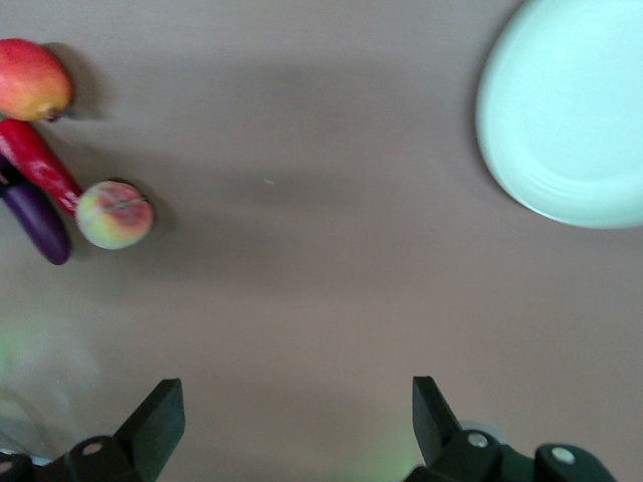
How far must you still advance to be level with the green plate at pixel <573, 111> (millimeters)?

192 millimeters

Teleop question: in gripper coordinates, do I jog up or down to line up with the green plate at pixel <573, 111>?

up

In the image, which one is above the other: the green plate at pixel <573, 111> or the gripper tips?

the green plate at pixel <573, 111>

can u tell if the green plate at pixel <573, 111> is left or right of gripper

right

